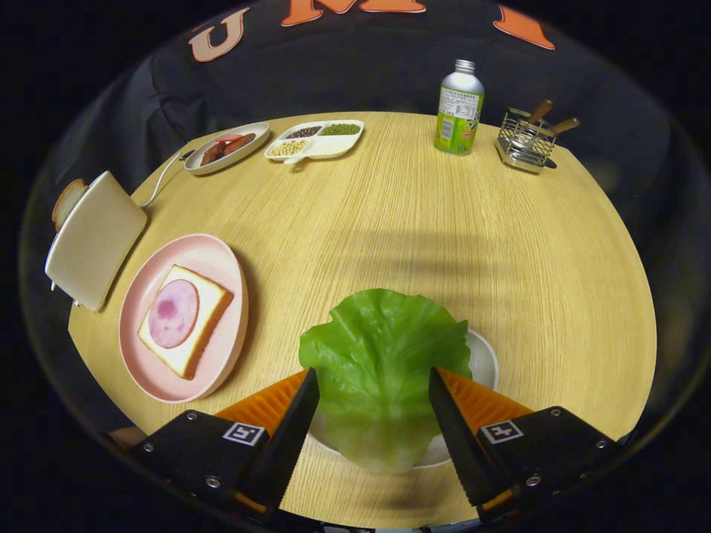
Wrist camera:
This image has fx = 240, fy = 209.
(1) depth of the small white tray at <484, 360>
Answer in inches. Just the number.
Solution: 6.0
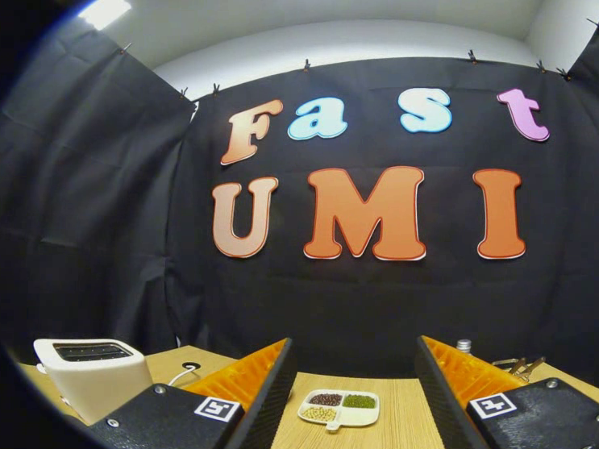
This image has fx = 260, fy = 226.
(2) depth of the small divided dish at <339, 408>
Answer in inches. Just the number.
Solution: 15.5
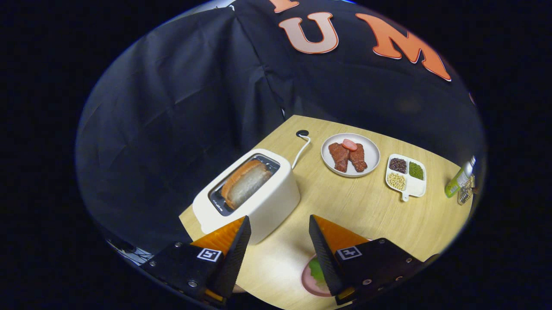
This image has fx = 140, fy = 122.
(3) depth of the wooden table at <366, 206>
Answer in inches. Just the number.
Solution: 12.0
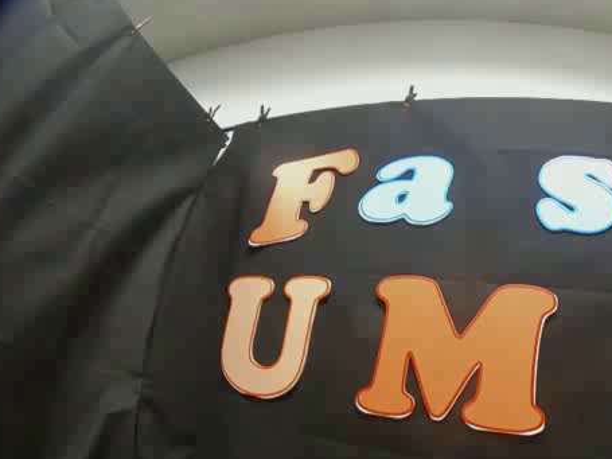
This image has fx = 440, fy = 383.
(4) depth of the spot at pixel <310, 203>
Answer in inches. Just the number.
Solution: 51.0
